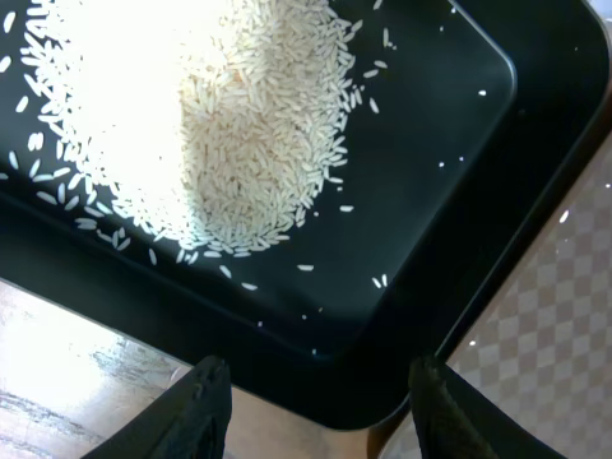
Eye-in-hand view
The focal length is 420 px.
[INFO] remaining stroke from the jaw tips to the black tray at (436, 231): 10.6 cm
[INFO] the black tray side relative to gripper (left/right): right
